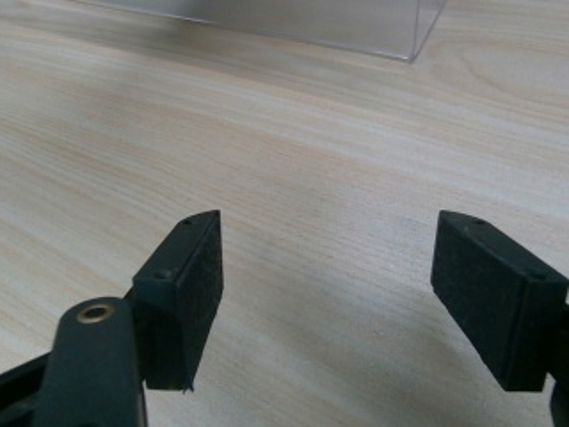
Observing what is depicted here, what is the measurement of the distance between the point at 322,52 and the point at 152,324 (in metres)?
0.157

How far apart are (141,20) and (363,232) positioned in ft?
0.649

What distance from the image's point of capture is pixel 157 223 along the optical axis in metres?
0.155

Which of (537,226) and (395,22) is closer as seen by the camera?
(537,226)

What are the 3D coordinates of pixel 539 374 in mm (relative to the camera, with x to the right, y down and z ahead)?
(46, 29, 68)

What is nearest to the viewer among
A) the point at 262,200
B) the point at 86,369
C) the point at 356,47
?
the point at 86,369

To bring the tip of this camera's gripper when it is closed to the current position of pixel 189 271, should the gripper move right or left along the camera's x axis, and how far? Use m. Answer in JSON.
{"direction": "left", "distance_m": 0.030}

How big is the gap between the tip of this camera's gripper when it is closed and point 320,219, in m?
0.028

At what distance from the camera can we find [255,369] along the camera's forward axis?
0.389 ft

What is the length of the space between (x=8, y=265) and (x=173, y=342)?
5.12 inches

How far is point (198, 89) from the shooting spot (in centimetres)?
19.1

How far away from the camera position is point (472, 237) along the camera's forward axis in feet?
0.262

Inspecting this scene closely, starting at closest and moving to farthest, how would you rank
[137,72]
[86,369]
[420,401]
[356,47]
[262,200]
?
[86,369] → [420,401] → [262,200] → [356,47] → [137,72]

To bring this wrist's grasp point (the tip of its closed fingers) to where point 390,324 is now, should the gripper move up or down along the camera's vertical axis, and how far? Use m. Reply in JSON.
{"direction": "down", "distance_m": 0.027}

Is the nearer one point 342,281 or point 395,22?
point 342,281

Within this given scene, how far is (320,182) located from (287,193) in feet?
0.044

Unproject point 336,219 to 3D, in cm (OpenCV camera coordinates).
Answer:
(1.9, 0.2, 13.8)

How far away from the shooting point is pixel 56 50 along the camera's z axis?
0.239m

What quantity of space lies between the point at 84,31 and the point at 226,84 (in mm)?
124

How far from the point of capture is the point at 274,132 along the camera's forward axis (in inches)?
6.53

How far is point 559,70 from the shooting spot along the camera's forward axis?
15.0cm

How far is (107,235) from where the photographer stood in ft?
0.515

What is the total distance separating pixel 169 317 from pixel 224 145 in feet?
0.366

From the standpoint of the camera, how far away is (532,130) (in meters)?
0.139

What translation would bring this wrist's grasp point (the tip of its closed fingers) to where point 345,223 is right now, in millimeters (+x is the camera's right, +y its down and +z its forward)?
(10, -3, 25)

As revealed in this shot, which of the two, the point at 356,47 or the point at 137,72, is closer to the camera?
the point at 356,47

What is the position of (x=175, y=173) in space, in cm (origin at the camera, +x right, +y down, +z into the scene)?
(-4.7, -1.7, 16.6)
